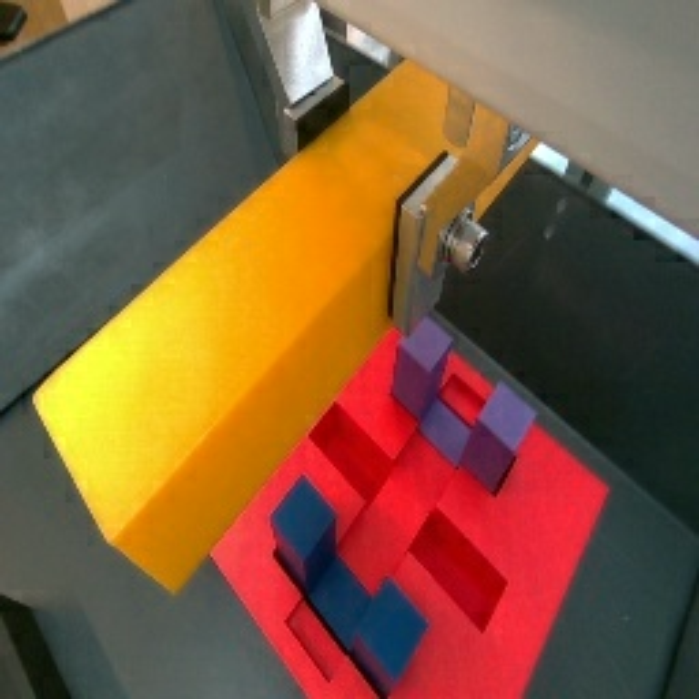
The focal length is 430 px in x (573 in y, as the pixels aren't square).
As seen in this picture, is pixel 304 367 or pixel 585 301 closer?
pixel 304 367

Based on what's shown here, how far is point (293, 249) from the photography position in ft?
0.37

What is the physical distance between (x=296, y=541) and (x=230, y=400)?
17.8cm

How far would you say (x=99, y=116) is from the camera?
460 mm

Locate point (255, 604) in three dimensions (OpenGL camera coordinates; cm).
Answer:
(-5.9, -13.2, -29.1)

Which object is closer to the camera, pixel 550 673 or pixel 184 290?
pixel 184 290

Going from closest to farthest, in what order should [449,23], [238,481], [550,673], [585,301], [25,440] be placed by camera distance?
[449,23], [238,481], [550,673], [585,301], [25,440]

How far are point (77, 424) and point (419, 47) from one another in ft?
0.30

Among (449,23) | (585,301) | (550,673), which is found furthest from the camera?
(585,301)

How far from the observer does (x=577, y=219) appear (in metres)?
0.34

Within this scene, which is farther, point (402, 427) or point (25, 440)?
point (25, 440)

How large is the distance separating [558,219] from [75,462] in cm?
36.1

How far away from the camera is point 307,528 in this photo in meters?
0.26

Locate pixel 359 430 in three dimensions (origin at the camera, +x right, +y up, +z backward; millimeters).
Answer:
(14, -51, -357)

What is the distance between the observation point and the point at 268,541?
1.017 ft

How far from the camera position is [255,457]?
0.361 feet

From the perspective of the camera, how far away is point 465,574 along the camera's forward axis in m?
0.34

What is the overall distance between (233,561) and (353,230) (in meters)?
0.25

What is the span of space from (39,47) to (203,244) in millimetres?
472

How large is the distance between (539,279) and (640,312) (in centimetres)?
7.8

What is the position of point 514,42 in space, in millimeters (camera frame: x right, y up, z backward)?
(25, 34, -62)

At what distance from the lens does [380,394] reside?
14.37 inches

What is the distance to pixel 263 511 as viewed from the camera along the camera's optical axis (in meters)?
0.32
